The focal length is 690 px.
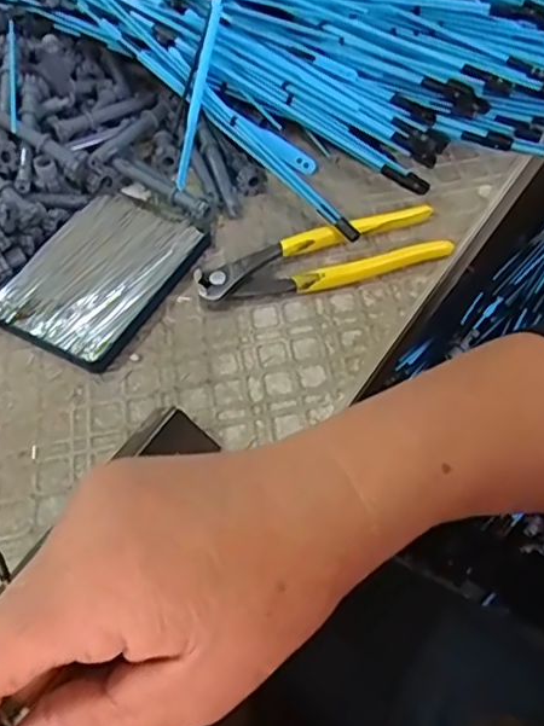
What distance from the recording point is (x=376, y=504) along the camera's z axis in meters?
0.207

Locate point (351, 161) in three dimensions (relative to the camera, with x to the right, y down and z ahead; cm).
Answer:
(5.9, -15.1, 50.4)

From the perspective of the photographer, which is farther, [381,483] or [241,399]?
[241,399]

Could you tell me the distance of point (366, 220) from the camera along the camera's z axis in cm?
45.9

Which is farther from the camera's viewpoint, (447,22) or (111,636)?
(447,22)

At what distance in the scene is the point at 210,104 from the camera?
0.475m

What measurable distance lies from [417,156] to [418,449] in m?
0.303

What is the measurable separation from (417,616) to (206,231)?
0.317 m

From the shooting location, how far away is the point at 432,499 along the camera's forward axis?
0.715 feet

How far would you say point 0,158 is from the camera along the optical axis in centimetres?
47.2

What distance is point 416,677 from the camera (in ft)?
1.619

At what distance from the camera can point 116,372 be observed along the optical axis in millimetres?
420

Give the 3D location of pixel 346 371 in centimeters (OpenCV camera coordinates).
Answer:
(4.4, 0.5, 40.6)

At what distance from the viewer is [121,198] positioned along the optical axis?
1.630 feet

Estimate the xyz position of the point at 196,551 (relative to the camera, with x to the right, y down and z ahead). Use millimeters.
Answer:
(-19, 46, 174)

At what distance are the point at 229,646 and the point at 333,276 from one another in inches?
11.44

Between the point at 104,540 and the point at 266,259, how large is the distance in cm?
30.1

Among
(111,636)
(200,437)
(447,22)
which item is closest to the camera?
(111,636)

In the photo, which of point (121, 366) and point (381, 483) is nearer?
point (381, 483)

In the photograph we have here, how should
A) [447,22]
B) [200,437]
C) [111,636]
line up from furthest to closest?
[447,22] → [200,437] → [111,636]

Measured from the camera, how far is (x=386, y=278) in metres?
0.445

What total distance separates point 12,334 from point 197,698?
1.047 ft

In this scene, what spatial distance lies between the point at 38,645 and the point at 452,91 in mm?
428
